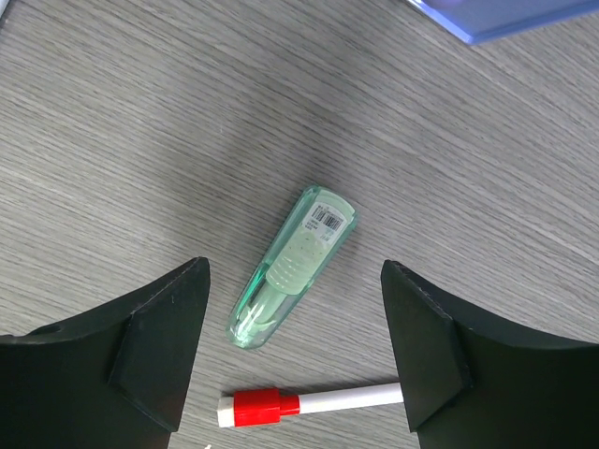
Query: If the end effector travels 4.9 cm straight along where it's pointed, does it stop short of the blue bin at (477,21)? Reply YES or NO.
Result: YES
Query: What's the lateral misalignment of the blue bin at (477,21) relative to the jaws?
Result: right 7.2 cm
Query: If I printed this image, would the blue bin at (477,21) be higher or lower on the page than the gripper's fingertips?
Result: higher
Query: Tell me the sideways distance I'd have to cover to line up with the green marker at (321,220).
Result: right 1.1 cm
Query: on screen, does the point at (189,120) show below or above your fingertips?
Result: above
